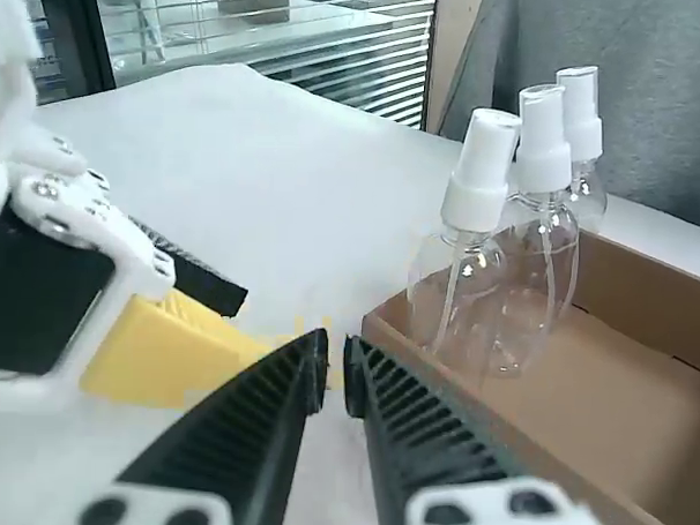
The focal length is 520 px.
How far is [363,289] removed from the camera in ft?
1.154

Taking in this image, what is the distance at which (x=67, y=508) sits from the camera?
7.2 centimetres

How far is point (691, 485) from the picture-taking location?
0.244 meters

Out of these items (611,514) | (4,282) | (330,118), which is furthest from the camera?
(330,118)

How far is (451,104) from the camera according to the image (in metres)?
0.621

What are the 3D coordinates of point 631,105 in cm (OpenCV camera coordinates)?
(24.5, -13.7, 44.9)

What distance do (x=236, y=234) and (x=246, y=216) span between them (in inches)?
1.05

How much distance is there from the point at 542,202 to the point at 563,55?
0.316 metres

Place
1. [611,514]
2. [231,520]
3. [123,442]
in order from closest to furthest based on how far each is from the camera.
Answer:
[231,520] → [611,514] → [123,442]

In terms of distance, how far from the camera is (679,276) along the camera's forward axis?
0.287 m

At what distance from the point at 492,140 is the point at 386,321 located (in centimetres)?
10.7

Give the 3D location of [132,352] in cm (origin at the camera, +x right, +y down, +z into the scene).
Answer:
(-5.1, 2.1, 12.3)

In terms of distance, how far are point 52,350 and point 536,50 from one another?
1.720 feet

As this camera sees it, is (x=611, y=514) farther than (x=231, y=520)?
Yes

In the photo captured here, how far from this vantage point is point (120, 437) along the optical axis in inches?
9.91

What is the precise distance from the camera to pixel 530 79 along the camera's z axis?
1.747 feet

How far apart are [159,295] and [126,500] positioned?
57 millimetres

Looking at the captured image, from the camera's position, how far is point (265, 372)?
0.384 ft

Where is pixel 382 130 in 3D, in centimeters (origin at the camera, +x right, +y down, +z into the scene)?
(3.7, -14.9, 58.6)

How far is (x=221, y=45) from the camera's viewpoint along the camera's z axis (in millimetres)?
929

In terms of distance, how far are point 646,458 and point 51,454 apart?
0.286 metres

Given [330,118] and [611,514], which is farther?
[330,118]

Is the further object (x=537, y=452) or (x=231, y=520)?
(x=537, y=452)
